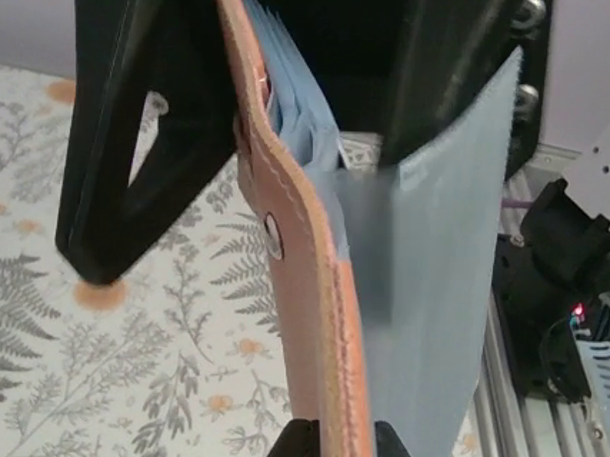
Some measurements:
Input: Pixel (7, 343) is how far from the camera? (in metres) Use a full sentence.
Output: The estimated depth of pixel (7, 343) from the camera is 0.468 metres.
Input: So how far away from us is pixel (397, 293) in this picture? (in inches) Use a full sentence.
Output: The z-distance from the camera to pixel (397, 293) is 3.7 inches.
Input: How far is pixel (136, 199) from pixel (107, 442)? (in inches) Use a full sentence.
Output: Measured in 3D, the distance from pixel (136, 199) to pixel (107, 442) is 13.6 inches.
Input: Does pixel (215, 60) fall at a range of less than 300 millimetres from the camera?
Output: Yes
